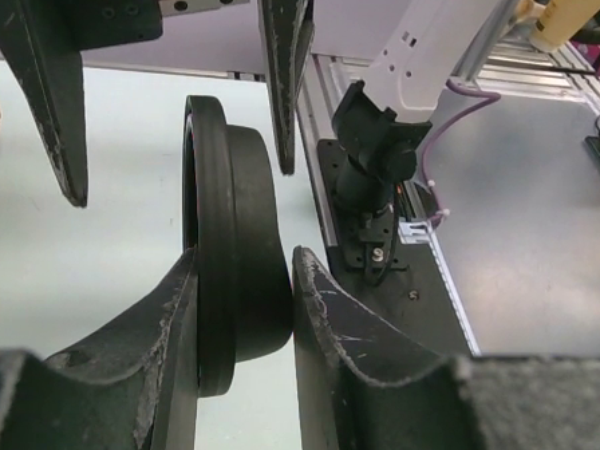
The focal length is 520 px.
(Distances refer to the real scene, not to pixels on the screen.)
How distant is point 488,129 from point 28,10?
2.392 ft

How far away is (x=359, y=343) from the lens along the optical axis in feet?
0.278

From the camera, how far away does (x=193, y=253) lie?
0.450 ft

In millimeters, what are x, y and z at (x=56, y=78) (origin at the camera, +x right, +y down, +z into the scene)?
(-88, -53, 179)

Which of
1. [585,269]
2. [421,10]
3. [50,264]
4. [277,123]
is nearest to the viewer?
[277,123]

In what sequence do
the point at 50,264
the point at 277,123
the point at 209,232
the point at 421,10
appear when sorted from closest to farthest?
the point at 209,232, the point at 277,123, the point at 421,10, the point at 50,264

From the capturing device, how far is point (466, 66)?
801mm

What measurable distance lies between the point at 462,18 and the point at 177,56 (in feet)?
1.603

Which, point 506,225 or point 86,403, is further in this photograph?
point 506,225

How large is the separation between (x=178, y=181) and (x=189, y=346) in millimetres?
503

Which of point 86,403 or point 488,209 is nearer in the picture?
point 86,403

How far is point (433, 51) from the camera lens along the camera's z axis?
0.442 m

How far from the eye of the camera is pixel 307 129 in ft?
2.273

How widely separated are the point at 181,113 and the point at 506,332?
17.93 inches

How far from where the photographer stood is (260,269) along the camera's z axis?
13.0cm

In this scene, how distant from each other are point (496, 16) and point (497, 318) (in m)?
0.416

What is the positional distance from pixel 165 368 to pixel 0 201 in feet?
1.712

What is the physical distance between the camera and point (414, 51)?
446 millimetres

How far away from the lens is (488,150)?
75.1cm

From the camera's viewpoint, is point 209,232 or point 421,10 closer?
point 209,232

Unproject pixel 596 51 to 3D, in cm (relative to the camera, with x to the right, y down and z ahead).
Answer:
(56.5, -33.2, 102.8)

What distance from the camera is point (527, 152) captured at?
0.768 meters

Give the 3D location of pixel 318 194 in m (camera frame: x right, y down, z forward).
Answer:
(0.020, -0.036, 0.612)
